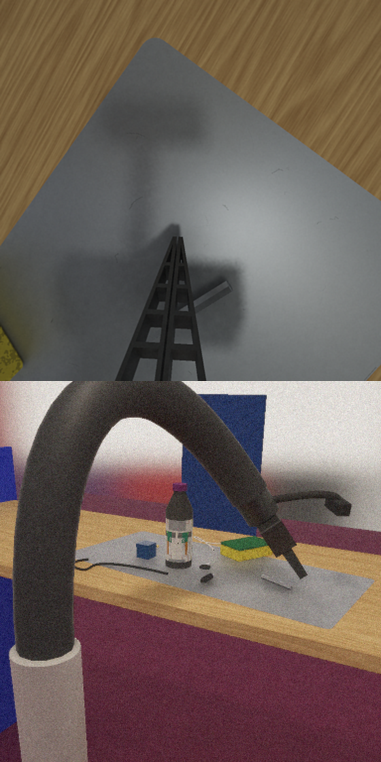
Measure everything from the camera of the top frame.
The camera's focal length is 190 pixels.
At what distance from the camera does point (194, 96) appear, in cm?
Approx. 14.5 cm.

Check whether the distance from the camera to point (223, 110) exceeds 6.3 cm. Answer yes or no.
Yes.

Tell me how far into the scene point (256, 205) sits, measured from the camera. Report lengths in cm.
Approx. 14.4 cm.

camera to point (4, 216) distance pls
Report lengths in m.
Approx. 0.158 m.

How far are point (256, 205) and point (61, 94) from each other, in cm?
Approx. 17.7 cm.

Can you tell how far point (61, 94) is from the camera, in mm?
Approx. 152 mm.

